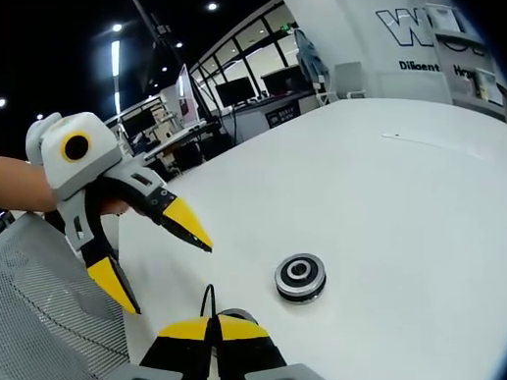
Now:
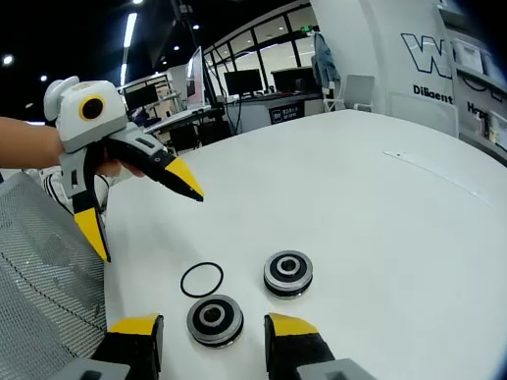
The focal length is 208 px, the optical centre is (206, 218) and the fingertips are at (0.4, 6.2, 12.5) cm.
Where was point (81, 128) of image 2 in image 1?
[70, 171]
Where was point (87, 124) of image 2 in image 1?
[75, 165]
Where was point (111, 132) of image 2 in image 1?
[105, 168]
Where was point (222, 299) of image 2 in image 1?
[235, 313]
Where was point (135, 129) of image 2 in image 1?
[131, 161]
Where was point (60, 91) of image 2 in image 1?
[40, 133]
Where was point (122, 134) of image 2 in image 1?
[117, 169]
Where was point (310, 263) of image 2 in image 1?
[321, 263]
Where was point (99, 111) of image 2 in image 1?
[85, 149]
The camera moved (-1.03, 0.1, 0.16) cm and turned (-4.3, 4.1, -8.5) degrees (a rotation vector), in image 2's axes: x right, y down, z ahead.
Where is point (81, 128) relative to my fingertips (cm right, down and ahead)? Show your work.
Same point in image 1: (70, 171)
Lens distortion: too large to triangulate
Estimated depth ≈ 16.4 cm
Right of the camera ≈ -12.3 cm
Down from the camera ≈ -8.9 cm
Offset = (right, down, depth) - fingertips = (-12.3, -8.9, 16.4) - (0.4, 6.2, 12.5) = (-12.7, -15.1, 3.9) cm
Would the fingertips close on that exact spot? no
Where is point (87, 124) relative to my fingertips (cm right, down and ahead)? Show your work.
Same point in image 1: (75, 165)
Lens distortion: too large to triangulate
Estimated depth ≈ 16.6 cm
Right of the camera ≈ -11.8 cm
Down from the camera ≈ -9.3 cm
Offset = (right, down, depth) - fingertips = (-11.8, -9.3, 16.6) - (0.4, 6.2, 12.5) = (-12.2, -15.5, 4.1) cm
Would the fingertips close on that exact spot? no
